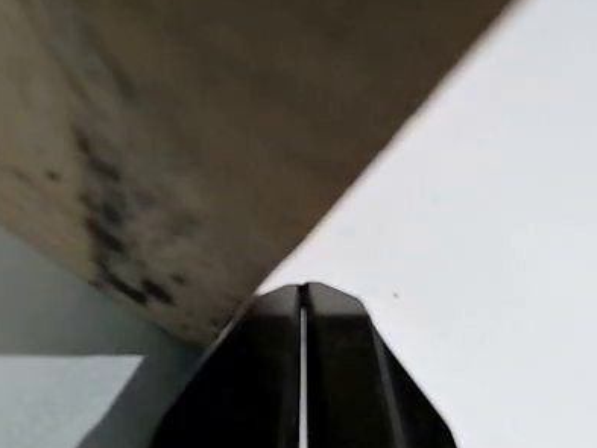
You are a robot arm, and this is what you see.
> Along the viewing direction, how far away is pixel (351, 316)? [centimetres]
8 cm
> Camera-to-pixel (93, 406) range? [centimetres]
8 cm
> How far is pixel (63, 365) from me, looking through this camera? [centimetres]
8 cm
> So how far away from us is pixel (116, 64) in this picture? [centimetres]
5 cm
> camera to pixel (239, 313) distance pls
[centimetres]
8 cm
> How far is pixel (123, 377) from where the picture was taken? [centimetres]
8 cm
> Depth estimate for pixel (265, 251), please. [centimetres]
6 cm
